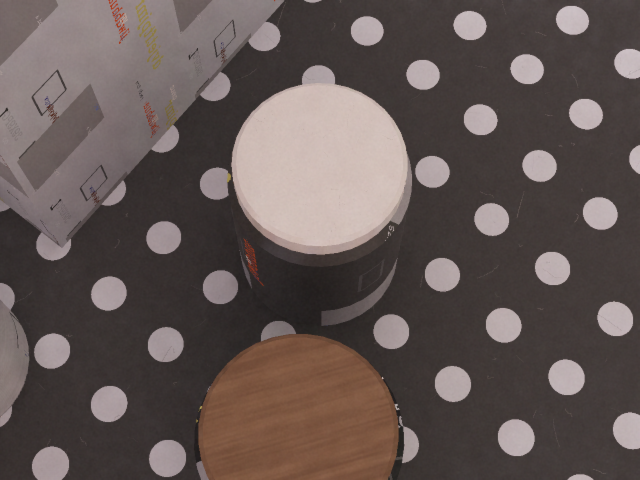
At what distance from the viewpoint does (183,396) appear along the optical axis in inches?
23.16

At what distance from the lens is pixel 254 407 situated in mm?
463

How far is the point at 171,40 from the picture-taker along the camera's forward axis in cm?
56.6

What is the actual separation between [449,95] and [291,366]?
0.757 ft

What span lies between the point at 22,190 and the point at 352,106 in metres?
0.157

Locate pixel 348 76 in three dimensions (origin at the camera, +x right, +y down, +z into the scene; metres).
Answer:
(0.016, -0.089, 0.645)

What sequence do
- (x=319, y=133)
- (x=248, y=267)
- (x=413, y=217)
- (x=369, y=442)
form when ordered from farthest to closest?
(x=413, y=217) > (x=248, y=267) > (x=319, y=133) > (x=369, y=442)

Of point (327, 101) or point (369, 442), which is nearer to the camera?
point (369, 442)

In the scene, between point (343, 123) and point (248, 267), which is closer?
point (343, 123)

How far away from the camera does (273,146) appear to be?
0.496 metres

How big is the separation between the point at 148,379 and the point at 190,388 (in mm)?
22

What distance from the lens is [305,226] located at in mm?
484

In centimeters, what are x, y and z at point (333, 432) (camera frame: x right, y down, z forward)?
(0.5, 7.5, 46.0)

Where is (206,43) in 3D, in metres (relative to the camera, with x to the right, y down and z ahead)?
(-0.058, -0.101, 0.604)

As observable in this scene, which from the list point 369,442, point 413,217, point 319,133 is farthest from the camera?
point 413,217

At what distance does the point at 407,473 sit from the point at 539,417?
0.072 metres

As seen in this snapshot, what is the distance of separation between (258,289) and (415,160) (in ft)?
0.381

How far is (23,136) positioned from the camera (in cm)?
50.1

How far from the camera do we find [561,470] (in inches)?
22.71

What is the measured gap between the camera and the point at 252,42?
652mm

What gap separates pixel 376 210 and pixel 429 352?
0.436ft

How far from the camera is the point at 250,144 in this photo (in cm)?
49.6

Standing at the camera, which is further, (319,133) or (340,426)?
(319,133)
